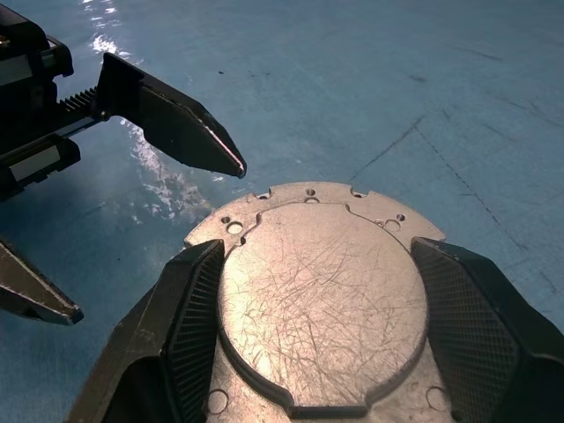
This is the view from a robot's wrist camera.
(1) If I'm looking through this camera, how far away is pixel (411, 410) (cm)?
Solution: 7.5 cm
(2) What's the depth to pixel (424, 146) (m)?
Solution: 0.189 m
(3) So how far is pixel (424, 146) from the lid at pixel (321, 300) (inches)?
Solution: 5.3 in
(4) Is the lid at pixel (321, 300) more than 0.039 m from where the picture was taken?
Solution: yes
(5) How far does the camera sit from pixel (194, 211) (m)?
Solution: 0.165 m
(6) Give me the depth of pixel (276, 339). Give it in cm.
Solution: 8.2 cm
